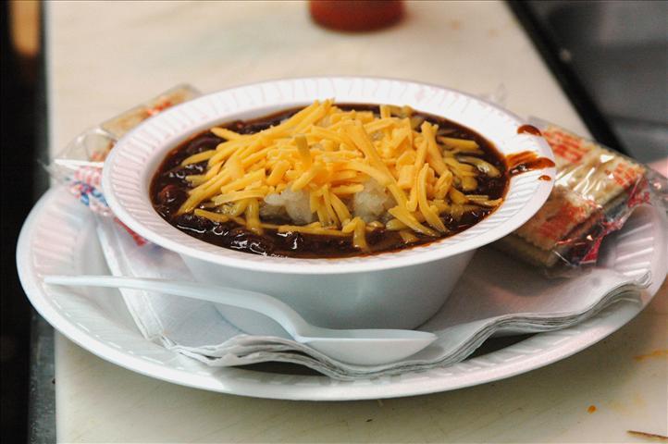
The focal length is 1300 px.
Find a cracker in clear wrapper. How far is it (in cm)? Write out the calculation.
Location: (102, 143)
Edges: (61, 182), (185, 84)
Apparent size = sqrt((185 - 61)^2 + (182 - 84)^2) = 158 px
Real size: about 6.4 cm
Depth = focal length * real size / apparent size = 1300 * 6.4 / 158 = 52.7 cm
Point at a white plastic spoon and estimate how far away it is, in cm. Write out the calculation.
Location: (280, 314)
Edges: (47, 276), (422, 348)
Apparent size = sqrt((422 - 47)^2 + (348 - 276)^2) = 382 px
Real size: about 11.9 cm
Depth = focal length * real size / apparent size = 1300 * 11.9 / 382 = 40.5 cm
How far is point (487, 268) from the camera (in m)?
0.48
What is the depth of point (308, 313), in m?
0.42
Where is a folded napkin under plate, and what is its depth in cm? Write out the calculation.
Location: (452, 325)
Edges: (130, 310), (637, 302)
Apparent size = sqrt((637 - 130)^2 + (310 - 302)^2) = 507 px
Real size: about 17.4 cm
Depth = focal length * real size / apparent size = 1300 * 17.4 / 507 = 44.6 cm
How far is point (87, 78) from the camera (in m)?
0.67
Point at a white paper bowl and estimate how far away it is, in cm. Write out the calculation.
Location: (342, 277)
Edges: (105, 188), (524, 221)
Apparent size = sqrt((524 - 105)^2 + (221 - 188)^2) = 420 px
Real size: about 13.9 cm
Depth = focal length * real size / apparent size = 1300 * 13.9 / 420 = 43.0 cm
